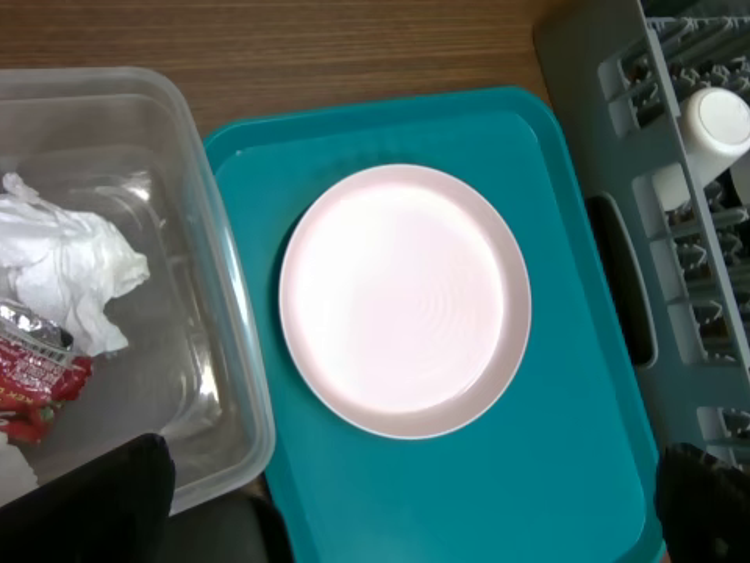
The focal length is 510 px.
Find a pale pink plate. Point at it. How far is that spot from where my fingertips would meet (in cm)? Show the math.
Where the fingertips would meet: pixel (412, 463), depth ~ 9.5 cm
Pale pink plate: pixel (407, 286), depth ~ 36.2 cm
Ahead = object depth - fingertip depth = 36.2 - 9.5 = 26.7 cm
Right of the fingertips ~ -0.7 cm
Down from the fingertips ~ -3.1 cm
Distance = sqrt(ahead**2 + right**2 + down**2) = sqrt(26.7**2 + (-0.7)**2 + (-3.1)**2) = 26.9 cm
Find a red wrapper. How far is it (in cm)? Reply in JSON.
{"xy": [7, 377], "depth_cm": 23.1}
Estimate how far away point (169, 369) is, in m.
0.296
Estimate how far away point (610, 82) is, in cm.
40.3
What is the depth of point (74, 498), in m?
0.069
